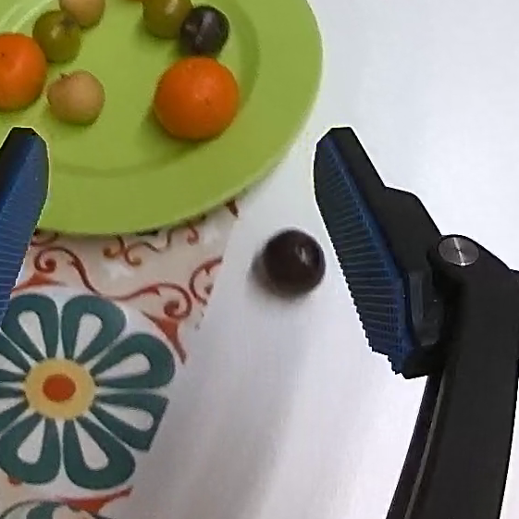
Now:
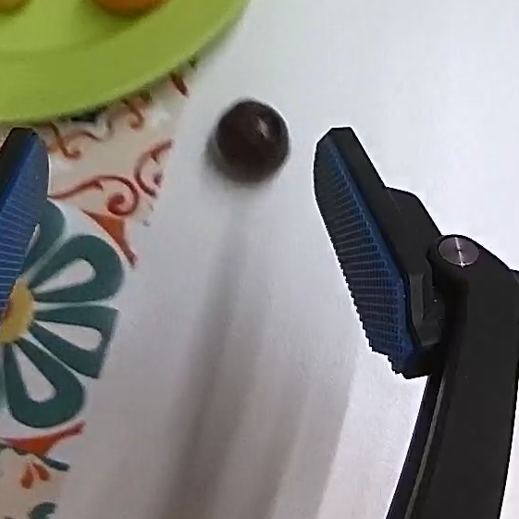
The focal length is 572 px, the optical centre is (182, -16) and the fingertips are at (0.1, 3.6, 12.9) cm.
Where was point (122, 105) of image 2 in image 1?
[181, 223]
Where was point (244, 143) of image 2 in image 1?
[287, 266]
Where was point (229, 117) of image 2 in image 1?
[275, 242]
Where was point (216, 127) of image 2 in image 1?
[262, 249]
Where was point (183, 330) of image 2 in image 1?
[221, 415]
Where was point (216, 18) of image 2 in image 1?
[269, 155]
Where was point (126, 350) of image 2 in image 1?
[171, 428]
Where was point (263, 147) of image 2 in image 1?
[303, 271]
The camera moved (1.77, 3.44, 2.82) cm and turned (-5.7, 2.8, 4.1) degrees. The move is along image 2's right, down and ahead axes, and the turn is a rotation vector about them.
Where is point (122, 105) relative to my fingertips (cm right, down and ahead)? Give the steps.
Match in image 1: (181, 223)
Lens distortion: too large to triangulate
Estimated depth ≈ 22.4 cm
Right of the camera = (x − centre x) × depth ÷ focal length = (122 − 182) × 22.4 ÷ 572 = -2.3 cm
Down from the camera = (y − centre y) × depth ÷ focal length = (105 − (-16)) × 22.4 ÷ 572 = 4.7 cm
From the fingertips = (right, down, depth) − fingertips = (-2.3, 4.7, 22.4) − (0.1, 3.6, 12.9) = (-2.4, 1.1, 9.5) cm
Between the fingers? no
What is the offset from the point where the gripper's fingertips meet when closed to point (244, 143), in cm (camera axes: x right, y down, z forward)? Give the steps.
Match in image 1: (287, 266)
Lens distortion: too large to triangulate
Estimated depth ≈ 18.8 cm
Right of the camera ≈ 2.1 cm
Down from the camera ≈ 5.4 cm
From the fingertips = (right, down, depth) − fingertips = (2.1, 5.4, 18.8) − (0.1, 3.6, 12.9) = (2.0, 1.8, 5.9) cm
Between the fingers? no
